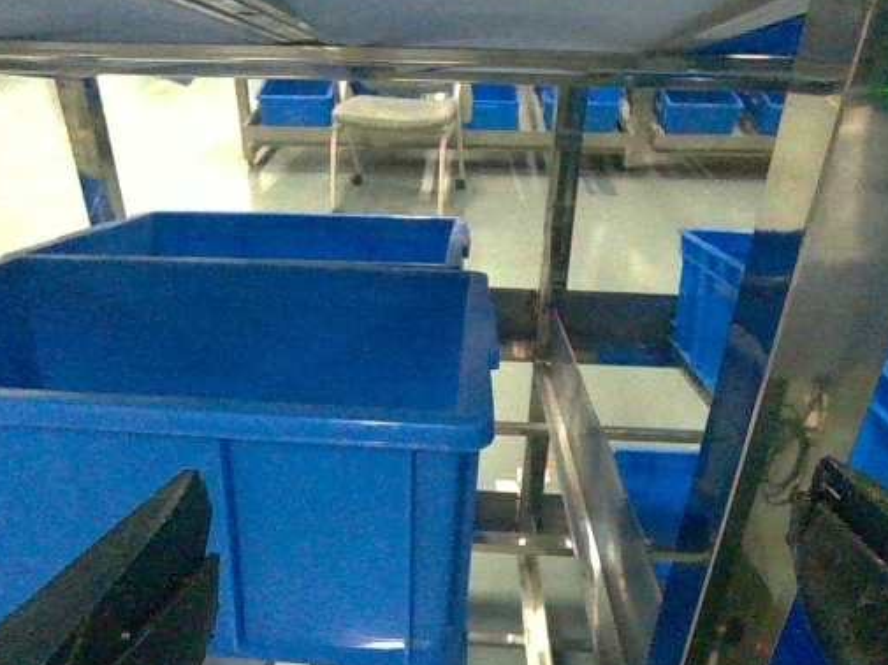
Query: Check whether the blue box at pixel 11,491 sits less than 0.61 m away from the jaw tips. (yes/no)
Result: Yes
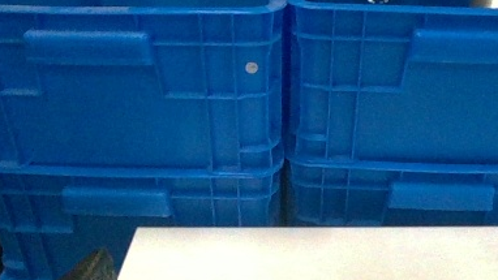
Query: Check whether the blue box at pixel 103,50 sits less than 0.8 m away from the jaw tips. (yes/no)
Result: Yes
